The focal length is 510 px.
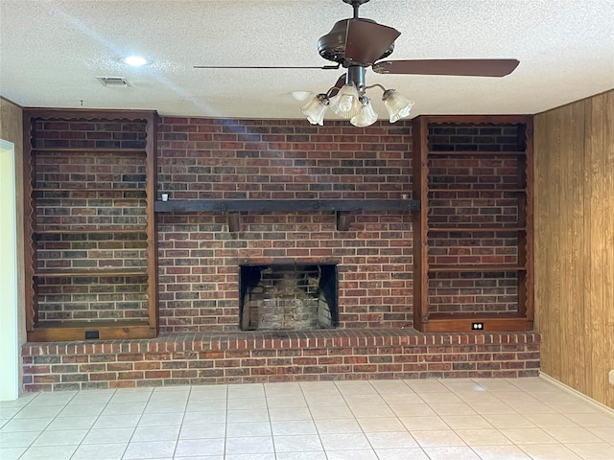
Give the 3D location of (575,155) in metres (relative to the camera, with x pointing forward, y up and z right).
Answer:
(4.06, 0.59, 2.14)

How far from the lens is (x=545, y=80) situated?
3406 millimetres

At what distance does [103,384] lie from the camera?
4320 mm

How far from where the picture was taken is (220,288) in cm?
477

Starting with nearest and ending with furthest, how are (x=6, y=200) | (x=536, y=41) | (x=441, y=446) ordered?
(x=536, y=41)
(x=441, y=446)
(x=6, y=200)

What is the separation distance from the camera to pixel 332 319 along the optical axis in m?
4.91

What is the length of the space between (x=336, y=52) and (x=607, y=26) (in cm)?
138

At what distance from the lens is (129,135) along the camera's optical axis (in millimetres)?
4664

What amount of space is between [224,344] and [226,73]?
2.33 metres

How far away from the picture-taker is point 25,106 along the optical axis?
167 inches

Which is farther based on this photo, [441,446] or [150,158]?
[150,158]

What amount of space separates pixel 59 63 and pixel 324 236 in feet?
8.79

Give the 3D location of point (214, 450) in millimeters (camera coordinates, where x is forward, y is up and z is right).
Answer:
(3135, -1363, -571)

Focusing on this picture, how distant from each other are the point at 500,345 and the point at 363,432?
1847mm

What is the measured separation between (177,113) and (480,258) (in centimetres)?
316

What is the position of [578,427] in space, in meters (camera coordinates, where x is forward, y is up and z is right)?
(3.48, -1.36, 1.85)

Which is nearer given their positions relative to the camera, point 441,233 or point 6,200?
point 6,200

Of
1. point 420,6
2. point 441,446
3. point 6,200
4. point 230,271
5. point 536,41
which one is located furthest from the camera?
point 230,271

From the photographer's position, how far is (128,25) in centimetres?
239

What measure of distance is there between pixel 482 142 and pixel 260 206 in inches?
88.3

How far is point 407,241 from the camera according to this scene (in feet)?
16.1

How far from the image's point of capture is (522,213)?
483 cm

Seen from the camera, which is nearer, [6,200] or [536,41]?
[536,41]
